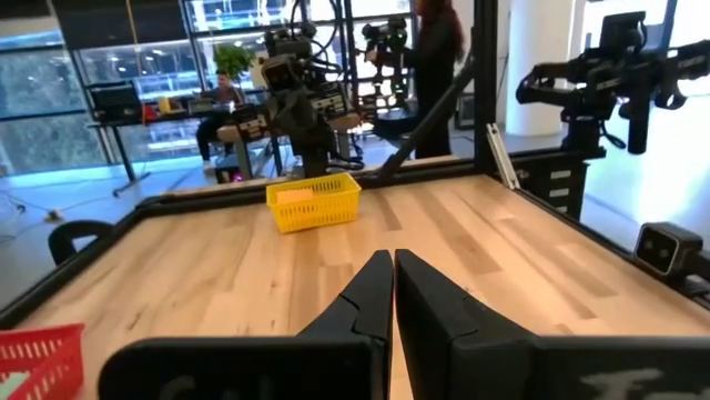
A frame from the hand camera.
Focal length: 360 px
**Need to know if the spot at 227,362 is further from the camera than the spot at 230,311. True or false?**
False.

**Need to know if the spot at 66,38 is further from the camera than the spot at 144,253. True or false?**
True.

**Need to know if the spot at 91,58 is further from the camera than the spot at 490,291. True or false?**
True.

**How far away does the spot at 91,51 sit from the point where this was shot?**
That's 3688mm.

**Calculate the distance from the spot at 91,51 to the spot at 230,311.**
Roughly 4533mm.

